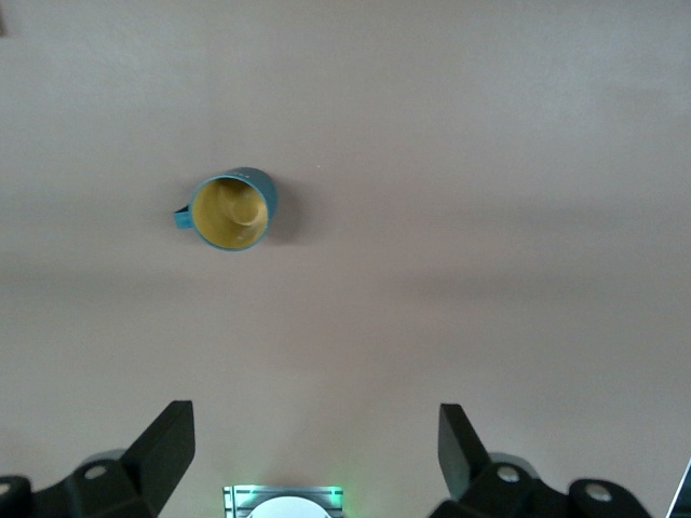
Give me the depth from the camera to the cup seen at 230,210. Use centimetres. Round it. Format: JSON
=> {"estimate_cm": 52}
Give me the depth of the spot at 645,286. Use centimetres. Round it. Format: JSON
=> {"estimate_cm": 58}
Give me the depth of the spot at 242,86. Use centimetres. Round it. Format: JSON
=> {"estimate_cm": 48}
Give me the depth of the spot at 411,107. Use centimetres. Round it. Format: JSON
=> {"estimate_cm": 49}
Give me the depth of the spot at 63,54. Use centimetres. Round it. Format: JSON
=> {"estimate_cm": 46}
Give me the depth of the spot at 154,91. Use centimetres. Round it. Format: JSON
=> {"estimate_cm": 48}
